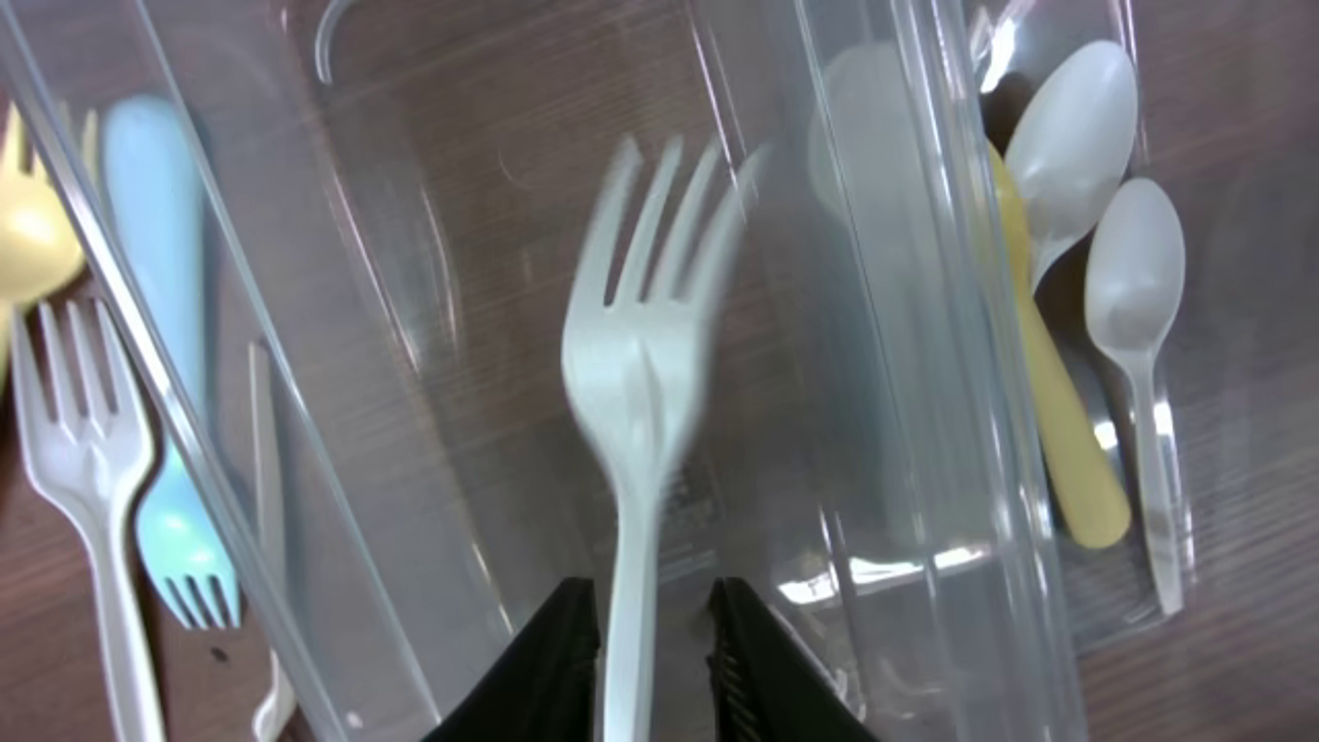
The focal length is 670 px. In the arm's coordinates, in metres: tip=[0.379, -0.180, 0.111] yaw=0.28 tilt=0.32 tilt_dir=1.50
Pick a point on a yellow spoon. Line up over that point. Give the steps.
Yellow spoon: at (1087, 491)
Where the gripper would land: (613, 417)
Error right in the picture: about 0.164 m
Error up in the picture: about -0.027 m
Picture right, in the arm's axes = (cos(yaw), sin(yaw)) = (cos(0.28), sin(0.28)) = (0.961, 0.276)
Picture up, in the arm's axes = (-sin(yaw), cos(yaw)) = (-0.276, 0.961)
Move = error right * picture right + error up * picture up = 0.164 * (0.961, 0.276) + (-0.027) * (-0.276, 0.961) = (0.165, 0.019) m
Target = tip + move = (0.379, -0.180) + (0.165, 0.019) = (0.544, -0.161) m
Distance to move = sqrt(0.165^2 + 0.019^2) = 0.166 m
Lined up before the move (within 0.02 m)? 0.166 >= 0.02, so no
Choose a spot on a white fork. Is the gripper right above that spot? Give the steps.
White fork: at (639, 339)
Where the gripper would land: (613, 417)
Error right in the picture: about 0.007 m
Error up in the picture: about 0.026 m
Picture right, in the arm's axes = (cos(yaw), sin(yaw)) = (cos(0.28), sin(0.28)) = (0.961, 0.276)
Picture up, in the arm's axes = (-sin(yaw), cos(yaw)) = (-0.276, 0.961)
Move = error right * picture right + error up * picture up = 0.007 * (0.961, 0.276) + 0.026 * (-0.276, 0.961) = (0.000, 0.027) m
Target = tip + move = (0.379, -0.180) + (0.000, 0.027) = (0.379, -0.153) m
Distance to move = sqrt(0.000^2 + 0.027^2) = 0.027 m
Lined up (within 0.02 m)? 0.027 >= 0.02, so no
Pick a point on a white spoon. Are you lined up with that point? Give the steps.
White spoon: at (1074, 141)
Where the gripper would land: (613, 417)
Error right in the picture: about 0.140 m
Error up in the picture: about 0.088 m
Picture right, in the arm's axes = (cos(yaw), sin(yaw)) = (cos(0.28), sin(0.28)) = (0.961, 0.276)
Picture up, in the arm's axes = (-sin(yaw), cos(yaw)) = (-0.276, 0.961)
Move = error right * picture right + error up * picture up = 0.140 * (0.961, 0.276) + 0.088 * (-0.276, 0.961) = (0.110, 0.123) m
Target = tip + move = (0.379, -0.180) + (0.110, 0.123) = (0.489, -0.057) m
Distance to move = sqrt(0.110^2 + 0.123^2) = 0.165 m
Lined up (within 0.02 m)? 0.165 >= 0.02, so no
